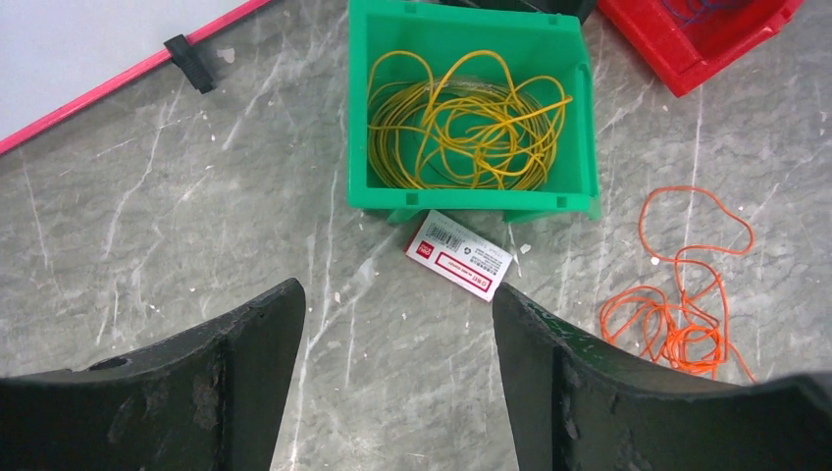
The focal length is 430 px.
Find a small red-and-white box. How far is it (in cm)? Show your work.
Position in the image: (448, 249)
Edges: (417, 230), (502, 279)
Span in the image = sqrt((502 - 417)**2 + (279 - 230)**2) = 98 px
Real span ~ 7.0 cm
Distance = focal length * real span / span in the image = 430 * 7.0 / 98 = 30.7 cm
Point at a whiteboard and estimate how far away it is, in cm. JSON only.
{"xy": [78, 46], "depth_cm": 24.8}
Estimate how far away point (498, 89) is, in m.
0.316
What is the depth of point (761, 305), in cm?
35.5
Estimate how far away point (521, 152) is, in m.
0.319
